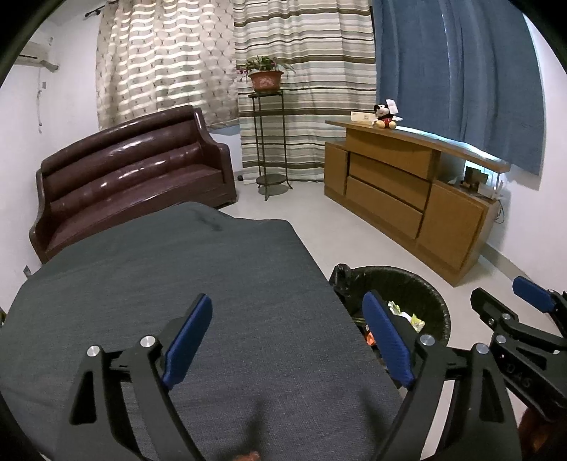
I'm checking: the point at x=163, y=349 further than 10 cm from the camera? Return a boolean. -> false
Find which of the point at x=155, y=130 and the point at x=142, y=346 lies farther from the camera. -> the point at x=155, y=130
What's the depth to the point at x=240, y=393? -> 15.4 cm
